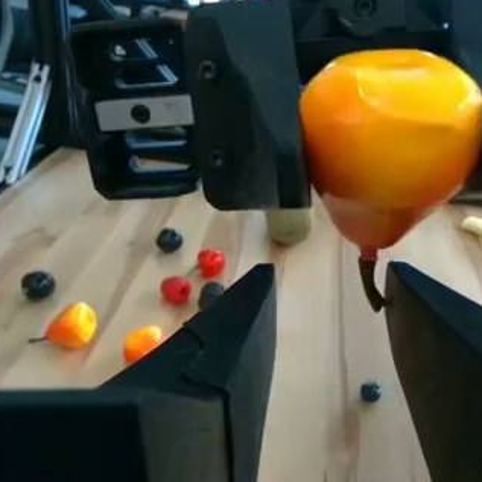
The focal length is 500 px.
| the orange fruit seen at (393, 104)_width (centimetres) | 2.9 |
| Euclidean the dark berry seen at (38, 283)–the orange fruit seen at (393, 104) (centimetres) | 39.8 |
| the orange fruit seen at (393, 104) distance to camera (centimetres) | 7.1 |
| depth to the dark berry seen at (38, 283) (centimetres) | 39.6 |
